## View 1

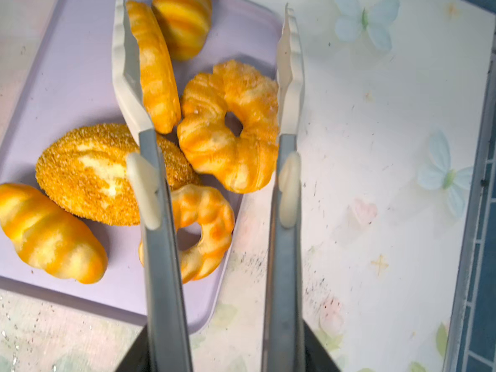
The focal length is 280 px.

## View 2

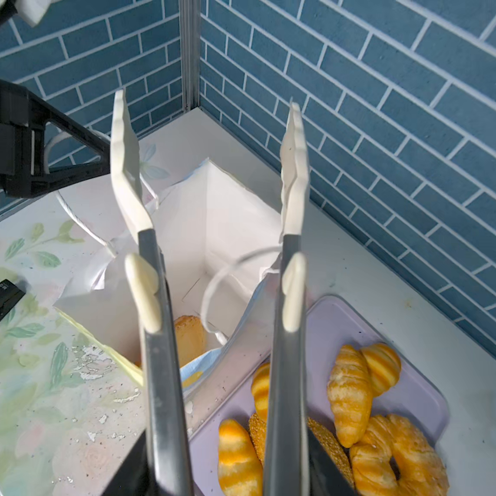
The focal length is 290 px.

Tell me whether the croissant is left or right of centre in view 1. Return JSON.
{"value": "left"}
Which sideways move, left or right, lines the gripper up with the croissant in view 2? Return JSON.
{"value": "right"}
